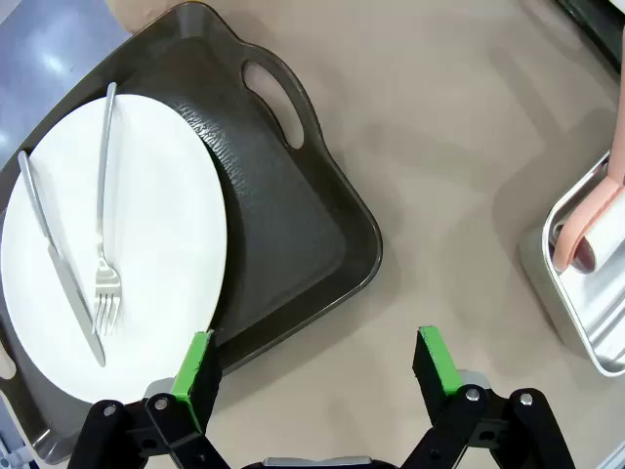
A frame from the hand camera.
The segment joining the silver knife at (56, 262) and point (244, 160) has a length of 190 millimetres.
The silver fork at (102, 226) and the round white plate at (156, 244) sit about 57 millimetres from each other.
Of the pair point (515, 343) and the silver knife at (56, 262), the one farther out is the silver knife at (56, 262).
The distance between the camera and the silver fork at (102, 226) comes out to 251 millimetres.
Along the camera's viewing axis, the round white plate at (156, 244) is 244 millimetres out.
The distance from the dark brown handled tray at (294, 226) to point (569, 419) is 272 millimetres.
